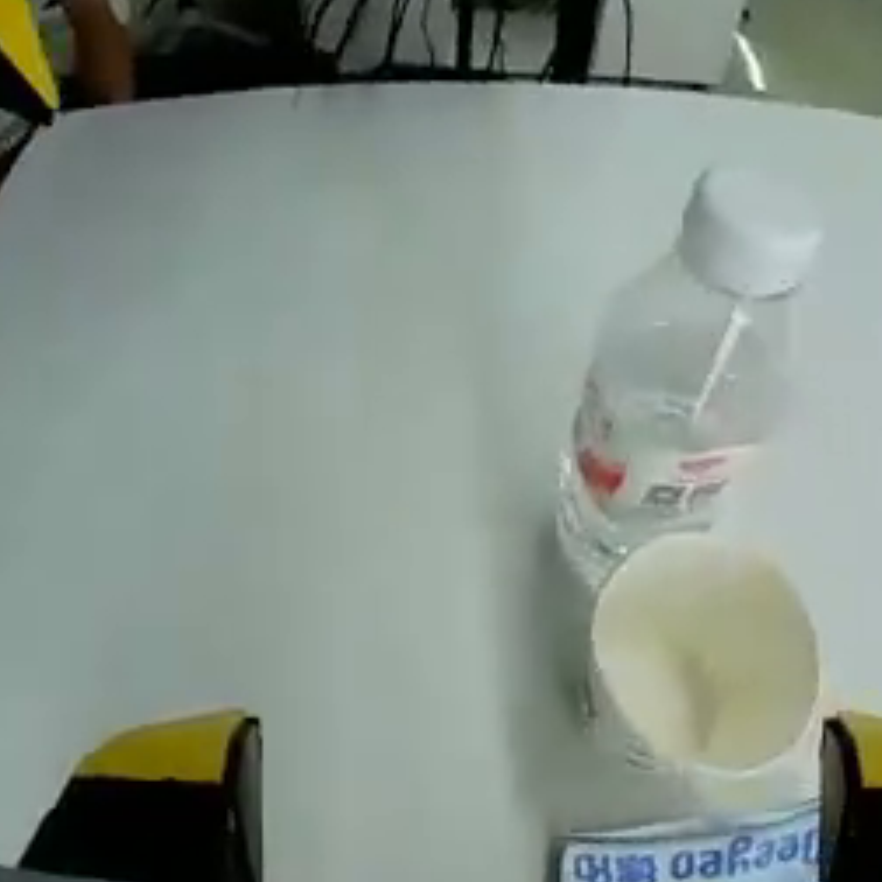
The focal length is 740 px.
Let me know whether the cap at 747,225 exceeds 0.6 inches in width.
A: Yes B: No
A
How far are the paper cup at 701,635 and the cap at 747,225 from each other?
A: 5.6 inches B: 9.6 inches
A
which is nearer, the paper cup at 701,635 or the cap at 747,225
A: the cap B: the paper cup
A
